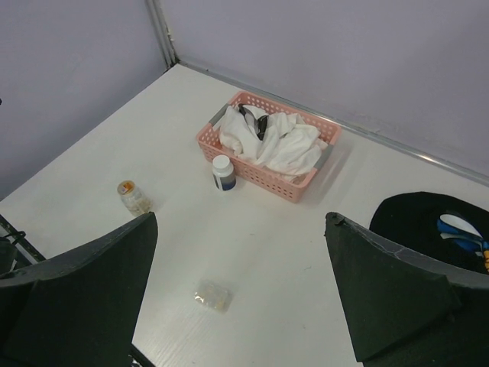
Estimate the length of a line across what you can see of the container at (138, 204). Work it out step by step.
Physical span: about 4.5 cm
Edge pixels: (125, 205), (141, 191)
Span in pixels = sqrt((141 - 125)^2 + (205 - 191)^2) = 21 px
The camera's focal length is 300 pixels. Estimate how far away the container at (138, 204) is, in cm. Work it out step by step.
Distance from the camera = focal length * physical span / span in pixels = 300 * 4.5 / 21 = 64.3 cm
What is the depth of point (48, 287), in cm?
6.6
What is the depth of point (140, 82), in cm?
102.6
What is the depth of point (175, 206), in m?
0.71
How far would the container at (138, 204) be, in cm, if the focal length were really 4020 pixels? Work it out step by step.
Distance from the camera = focal length * physical span / span in pixels = 4020 * 4.5 / 21 = 861.4 cm
